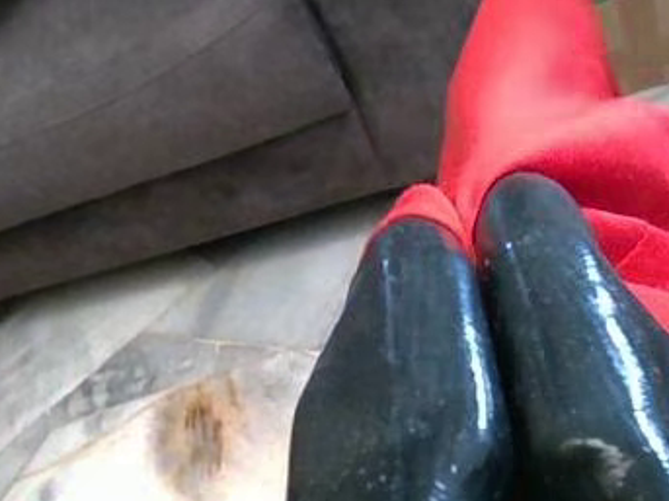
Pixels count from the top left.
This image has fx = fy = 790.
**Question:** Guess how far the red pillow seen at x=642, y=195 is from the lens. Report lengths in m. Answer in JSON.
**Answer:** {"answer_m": 0.114}

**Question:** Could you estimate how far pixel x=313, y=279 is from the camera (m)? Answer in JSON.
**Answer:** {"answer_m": 1.049}

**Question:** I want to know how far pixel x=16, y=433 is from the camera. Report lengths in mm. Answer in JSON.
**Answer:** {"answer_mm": 1067}

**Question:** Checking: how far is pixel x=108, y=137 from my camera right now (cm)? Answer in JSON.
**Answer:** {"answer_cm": 92.3}

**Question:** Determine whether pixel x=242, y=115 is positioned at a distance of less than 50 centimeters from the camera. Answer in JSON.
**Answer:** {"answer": false}

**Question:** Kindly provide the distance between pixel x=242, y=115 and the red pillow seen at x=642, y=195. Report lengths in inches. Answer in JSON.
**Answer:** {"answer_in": 31.9}

